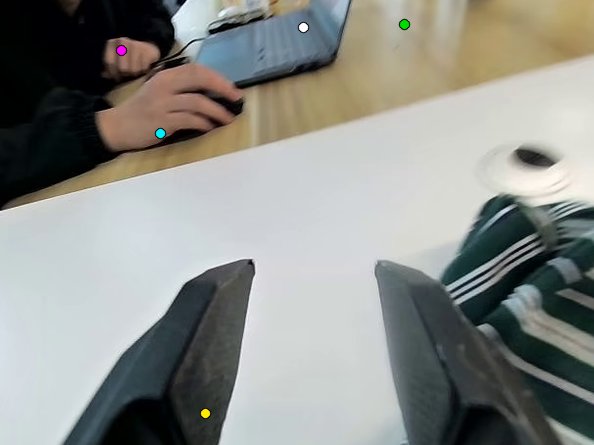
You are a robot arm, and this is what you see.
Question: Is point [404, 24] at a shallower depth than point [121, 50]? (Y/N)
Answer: Y

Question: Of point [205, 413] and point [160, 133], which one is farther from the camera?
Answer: Point [160, 133] is farther.

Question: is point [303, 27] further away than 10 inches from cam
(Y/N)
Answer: Y

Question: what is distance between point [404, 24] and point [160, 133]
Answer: About 15.4 inches, straight-line.

